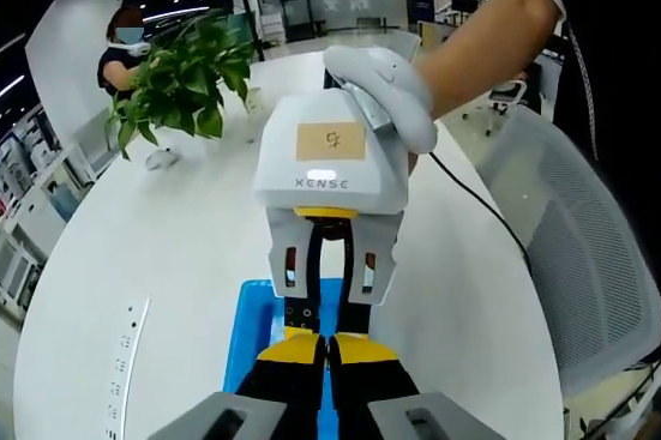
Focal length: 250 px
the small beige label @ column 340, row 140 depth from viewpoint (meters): 0.091
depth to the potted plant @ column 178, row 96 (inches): 16.4
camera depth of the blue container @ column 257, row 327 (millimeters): 272
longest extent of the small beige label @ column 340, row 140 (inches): 1.0
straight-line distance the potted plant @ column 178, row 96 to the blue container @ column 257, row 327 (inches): 18.5
